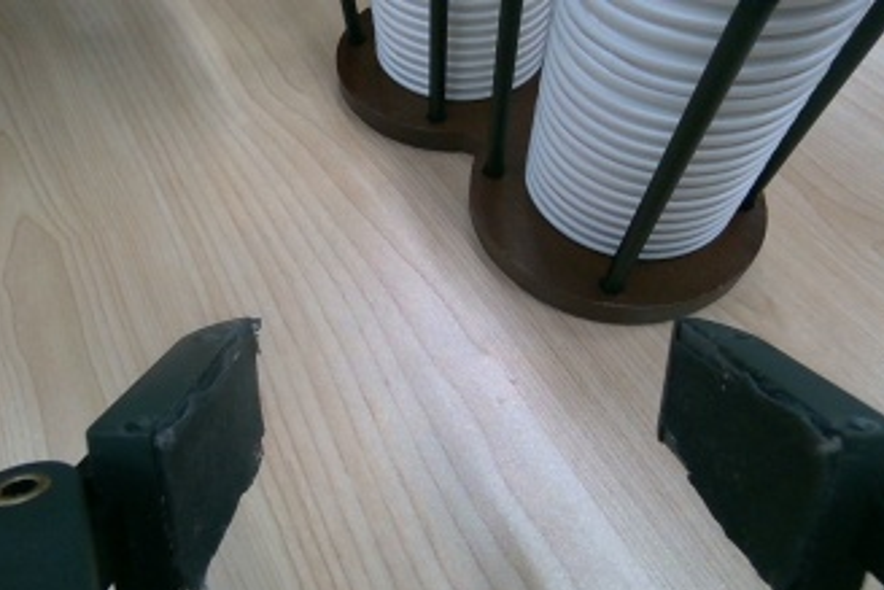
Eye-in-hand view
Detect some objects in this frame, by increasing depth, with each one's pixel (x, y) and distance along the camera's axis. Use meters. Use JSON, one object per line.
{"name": "white paper cup stack", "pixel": [618, 76], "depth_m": 0.150}
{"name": "brown wooden cup holder", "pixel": [508, 224], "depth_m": 0.211}
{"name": "white paper cup stack", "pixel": [405, 52], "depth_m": 0.234}

